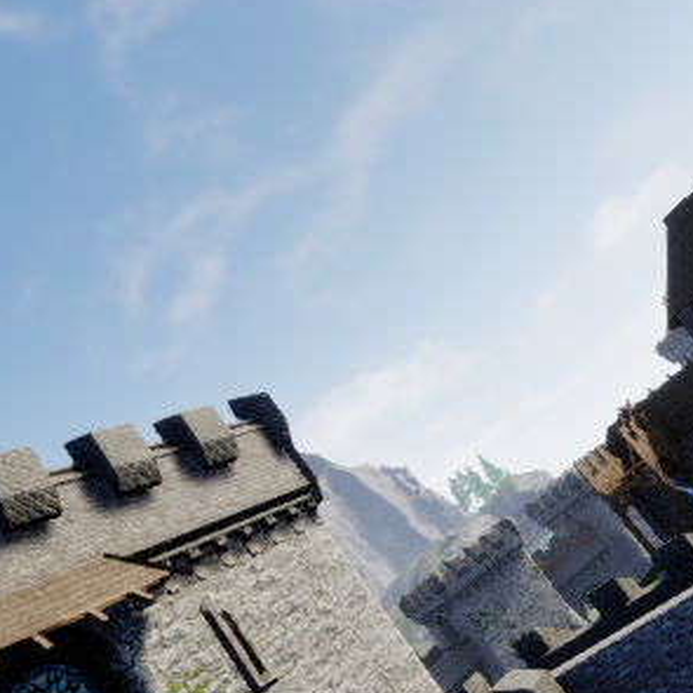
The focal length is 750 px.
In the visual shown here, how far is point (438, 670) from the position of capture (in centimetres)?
6629

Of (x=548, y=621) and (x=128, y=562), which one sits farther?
(x=548, y=621)

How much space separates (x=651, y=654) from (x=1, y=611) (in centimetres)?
1741

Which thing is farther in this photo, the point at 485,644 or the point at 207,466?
the point at 485,644

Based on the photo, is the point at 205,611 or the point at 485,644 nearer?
the point at 205,611

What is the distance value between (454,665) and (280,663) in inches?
2145

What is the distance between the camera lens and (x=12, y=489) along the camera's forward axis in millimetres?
16874

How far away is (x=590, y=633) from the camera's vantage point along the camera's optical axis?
26.1 m

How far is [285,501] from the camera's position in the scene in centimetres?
2267

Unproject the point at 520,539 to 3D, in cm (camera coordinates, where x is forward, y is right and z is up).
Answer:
(7388, 1766, -1986)

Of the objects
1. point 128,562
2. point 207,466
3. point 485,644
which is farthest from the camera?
point 485,644

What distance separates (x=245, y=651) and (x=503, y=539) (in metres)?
58.9

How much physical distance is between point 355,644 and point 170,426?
829 centimetres

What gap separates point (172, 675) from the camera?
55.3ft

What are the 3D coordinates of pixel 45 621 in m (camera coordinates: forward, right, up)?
(14.97, -6.10, -5.67)

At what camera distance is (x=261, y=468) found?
22934mm

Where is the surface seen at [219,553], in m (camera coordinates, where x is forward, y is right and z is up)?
(20.02, -3.42, -5.72)

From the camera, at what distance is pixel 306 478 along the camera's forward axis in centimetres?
2380

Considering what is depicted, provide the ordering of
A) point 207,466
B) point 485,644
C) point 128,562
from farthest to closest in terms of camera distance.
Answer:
1. point 485,644
2. point 207,466
3. point 128,562

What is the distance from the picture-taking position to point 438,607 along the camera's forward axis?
7143 cm

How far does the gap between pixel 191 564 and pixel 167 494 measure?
204 cm

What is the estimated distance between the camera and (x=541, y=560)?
7637 cm

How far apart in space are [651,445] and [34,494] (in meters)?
33.5
